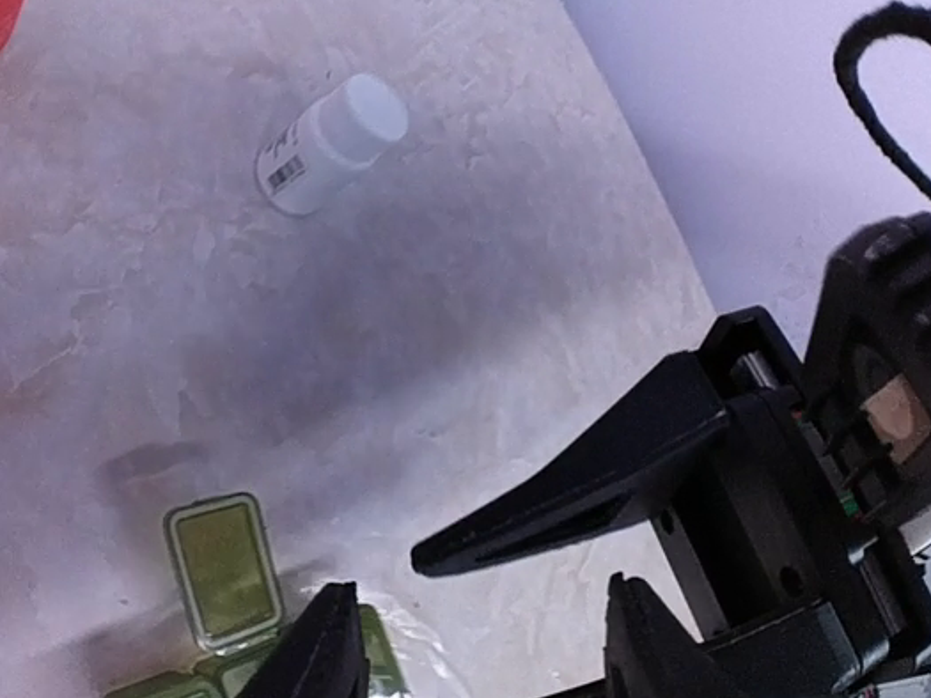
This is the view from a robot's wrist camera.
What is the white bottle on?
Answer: A pale, mottled surface
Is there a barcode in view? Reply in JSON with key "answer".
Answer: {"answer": "yes"}
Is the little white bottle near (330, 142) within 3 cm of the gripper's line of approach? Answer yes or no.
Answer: No.
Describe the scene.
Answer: A black gripper reaches in from the right over a pale, mottled surface. A small white bottle with a white cap is near the top, and several green rectangular pieces with lighter rims are at the bottom left. Part of something red shows in the top left corner.
